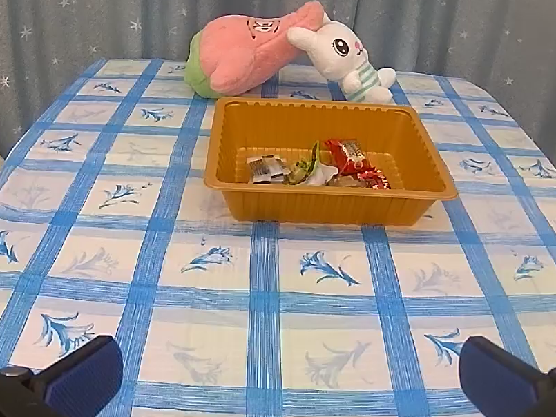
<question>Which of the image's two halves, right or left, should you print if you want the part of the orange tray at (x=391, y=134) in the print?</question>
<answer>Right.</answer>
<question>If a laser pointer held at the pink plush toy put its dot on the white bunny plush, in which direction across the image was it shining, right or left?</question>
<answer>Right.</answer>
<question>Put a dot at the midpoint of the white bunny plush and the pink plush toy: is the pink plush toy to the dot's left or right?</question>
<answer>Left.</answer>
<question>As a diptych made by cutting this image in two, which panel omits the part of the orange tray at (x=391, y=134), right or left?</question>
<answer>Left.</answer>
